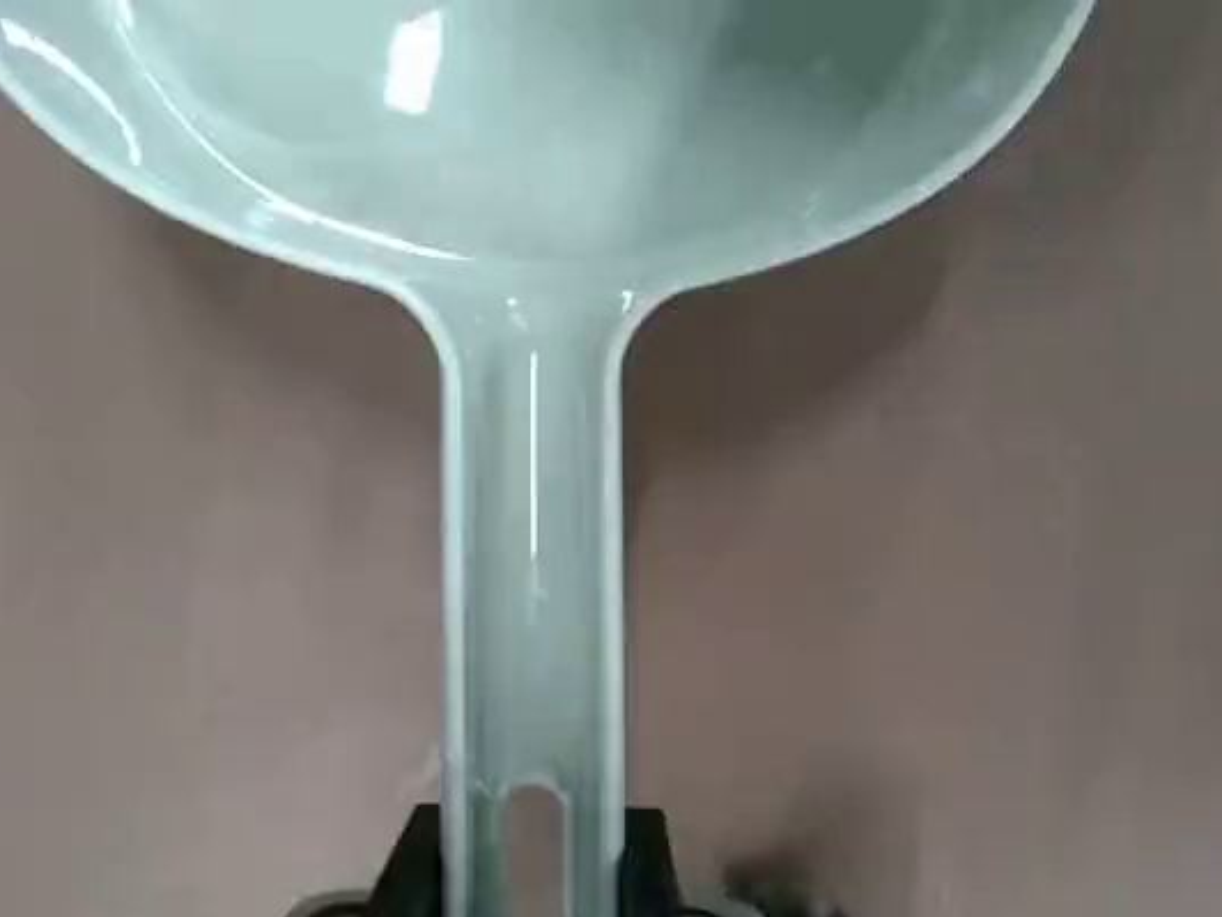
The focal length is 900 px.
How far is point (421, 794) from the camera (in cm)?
23.3
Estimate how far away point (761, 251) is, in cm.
17.9
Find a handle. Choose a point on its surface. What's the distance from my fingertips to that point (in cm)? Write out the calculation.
Where the fingertips would meet: at (542, 853), depth ≈ 15.6 cm
Handle: at (531, 366), depth ≈ 15.9 cm
Ahead = object depth - fingertip depth = 15.9 - 15.6 = 0.3 cm
Right of the fingertips ≈ -0.2 cm
Down from the fingertips ≈ -8.6 cm
Distance = sqrt(ahead^2 + right^2 + down^2) = sqrt(0.3^2 + (-0.2)^2 + (-8.6)^2) = 8.6 cm
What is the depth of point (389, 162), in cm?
19.1
